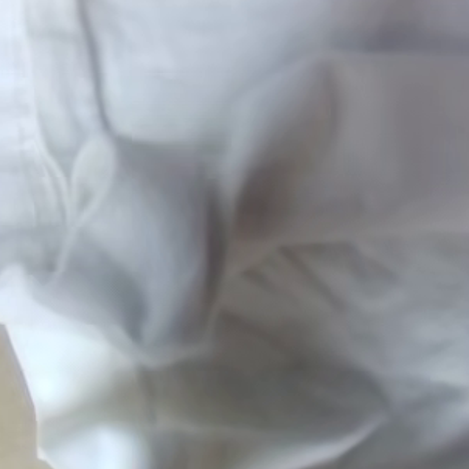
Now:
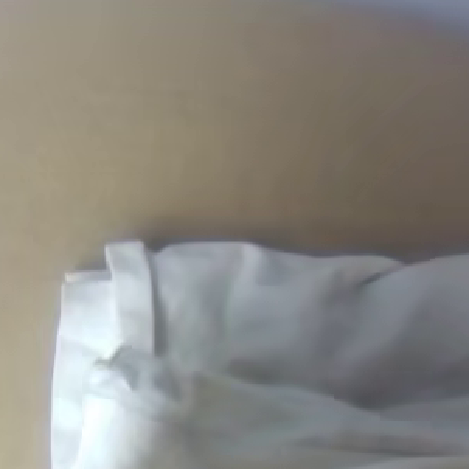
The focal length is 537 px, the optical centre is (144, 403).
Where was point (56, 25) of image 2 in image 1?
out of view
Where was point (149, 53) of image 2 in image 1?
out of view
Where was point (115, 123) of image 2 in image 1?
out of view
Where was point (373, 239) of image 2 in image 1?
out of view
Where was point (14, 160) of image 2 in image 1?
out of view
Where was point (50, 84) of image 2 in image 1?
out of view
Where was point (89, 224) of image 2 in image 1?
out of view
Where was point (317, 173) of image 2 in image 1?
out of view
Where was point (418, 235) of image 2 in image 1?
out of view
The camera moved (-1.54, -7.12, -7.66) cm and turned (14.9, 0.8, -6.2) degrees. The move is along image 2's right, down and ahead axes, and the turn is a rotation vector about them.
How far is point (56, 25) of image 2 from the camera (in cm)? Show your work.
In image 1: out of view, so can't triangulate
Depth by eye ≈ 29.7 cm
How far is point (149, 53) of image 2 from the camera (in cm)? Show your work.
In image 1: out of view, so can't triangulate
Depth by eye ≈ 29.8 cm
